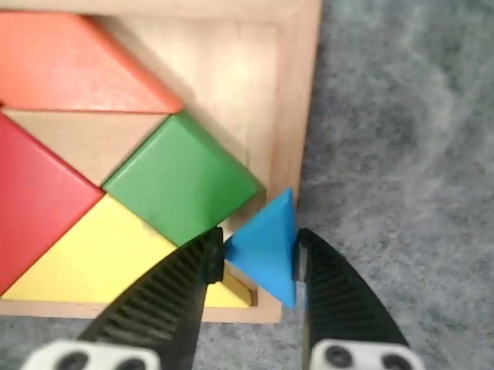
Query: If the blue triangle tows the green square behind it, which way is the pair heading in the image, right or left?
Result: right
Query: Moving leftward in the image from the green square, is the gripper heading toward or away from the blue triangle?
Result: away from
